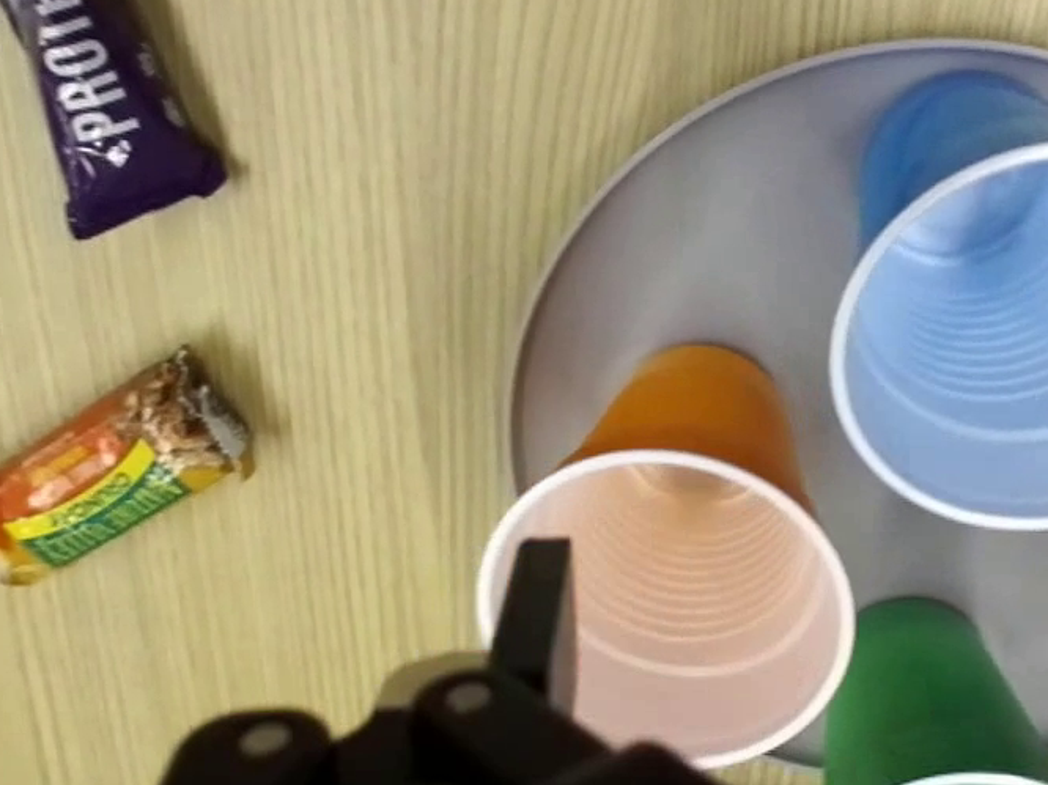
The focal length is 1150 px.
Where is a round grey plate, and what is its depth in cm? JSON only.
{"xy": [660, 258], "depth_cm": 36.4}
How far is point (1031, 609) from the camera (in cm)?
40.6
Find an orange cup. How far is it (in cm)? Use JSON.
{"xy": [675, 620], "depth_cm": 32.9}
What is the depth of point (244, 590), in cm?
43.7
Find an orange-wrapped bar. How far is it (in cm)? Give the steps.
Location: (98, 469)
Edges: (57, 426), (122, 534)
Span in the image = sqrt((122 - 57)^2 + (534 - 426)^2) = 126 px
Real span ≈ 4.2 cm
Depth = focal length * real span / span in the image = 1150 * 4.2 / 126 = 38.3 cm
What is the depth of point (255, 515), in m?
0.42
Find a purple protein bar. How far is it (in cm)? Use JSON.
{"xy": [92, 77], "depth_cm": 32.4}
